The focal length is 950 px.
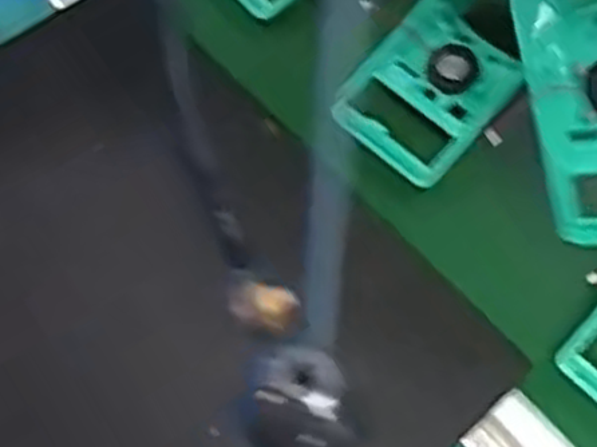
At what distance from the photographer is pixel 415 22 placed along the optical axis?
1.967ft

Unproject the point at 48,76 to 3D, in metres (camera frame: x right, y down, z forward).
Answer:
(-0.149, -0.088, 0.557)

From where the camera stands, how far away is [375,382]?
494mm

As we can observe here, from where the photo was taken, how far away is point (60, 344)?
507mm

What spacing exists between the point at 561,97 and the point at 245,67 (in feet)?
0.755

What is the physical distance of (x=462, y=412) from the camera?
0.495 m

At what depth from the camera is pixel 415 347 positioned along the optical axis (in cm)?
49.6

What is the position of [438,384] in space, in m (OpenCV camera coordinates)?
(0.071, 0.081, 0.493)

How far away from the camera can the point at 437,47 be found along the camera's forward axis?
611 millimetres

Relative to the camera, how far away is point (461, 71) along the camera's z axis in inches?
23.82

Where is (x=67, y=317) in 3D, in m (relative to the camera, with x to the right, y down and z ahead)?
(-0.124, 0.050, 0.509)

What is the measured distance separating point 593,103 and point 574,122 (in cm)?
1.3

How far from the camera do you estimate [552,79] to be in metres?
0.487

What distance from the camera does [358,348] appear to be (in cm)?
49.8
